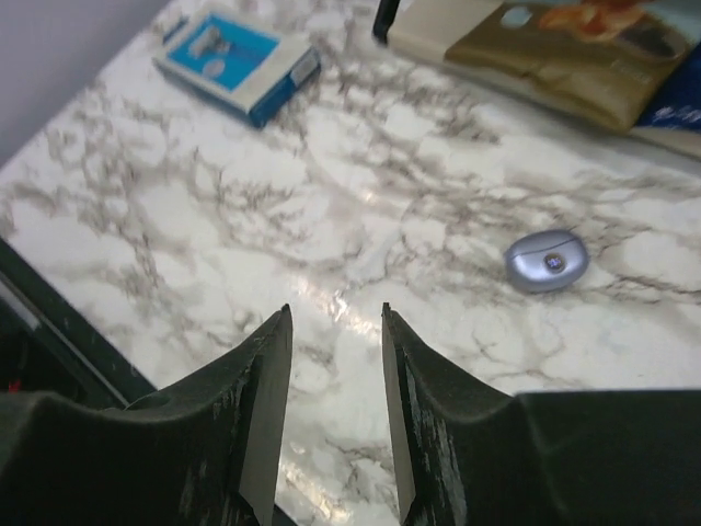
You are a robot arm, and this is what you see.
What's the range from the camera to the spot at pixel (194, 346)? 16 in
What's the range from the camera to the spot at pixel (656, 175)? 15 in
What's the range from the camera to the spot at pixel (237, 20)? 21 in
